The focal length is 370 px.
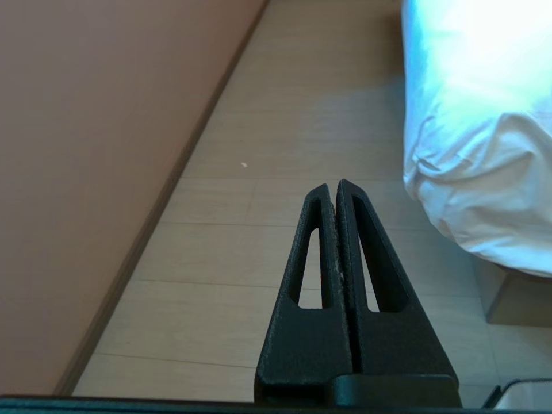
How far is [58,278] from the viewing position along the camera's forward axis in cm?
78.3

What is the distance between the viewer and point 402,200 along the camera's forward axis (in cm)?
105.9

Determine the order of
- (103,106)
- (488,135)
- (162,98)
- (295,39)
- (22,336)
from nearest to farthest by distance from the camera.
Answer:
(488,135)
(22,336)
(103,106)
(162,98)
(295,39)

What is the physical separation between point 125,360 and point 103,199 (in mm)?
367

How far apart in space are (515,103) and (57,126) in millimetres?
791

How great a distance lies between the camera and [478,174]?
17.50 inches

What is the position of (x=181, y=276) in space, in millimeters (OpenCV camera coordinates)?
(-238, 177, 978)

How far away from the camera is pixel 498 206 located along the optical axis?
0.47m

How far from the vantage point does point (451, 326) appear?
2.518 feet

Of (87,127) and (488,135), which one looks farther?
(87,127)

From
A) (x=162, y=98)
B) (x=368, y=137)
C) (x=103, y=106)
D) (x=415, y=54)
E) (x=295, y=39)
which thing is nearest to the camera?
(x=415, y=54)

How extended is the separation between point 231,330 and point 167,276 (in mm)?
244

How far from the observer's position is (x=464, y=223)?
1.670ft

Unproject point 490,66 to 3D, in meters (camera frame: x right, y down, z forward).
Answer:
(0.259, -0.170, 0.436)

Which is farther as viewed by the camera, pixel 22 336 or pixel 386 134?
pixel 386 134

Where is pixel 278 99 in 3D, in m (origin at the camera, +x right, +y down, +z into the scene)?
(0.016, -0.444, 1.560)

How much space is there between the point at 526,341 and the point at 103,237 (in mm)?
952

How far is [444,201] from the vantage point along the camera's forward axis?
0.51 m

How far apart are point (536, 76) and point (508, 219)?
0.597 ft

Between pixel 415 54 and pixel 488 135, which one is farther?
pixel 415 54

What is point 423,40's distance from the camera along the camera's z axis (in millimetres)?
592

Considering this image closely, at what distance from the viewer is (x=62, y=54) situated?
0.78 meters

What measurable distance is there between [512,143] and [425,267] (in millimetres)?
528
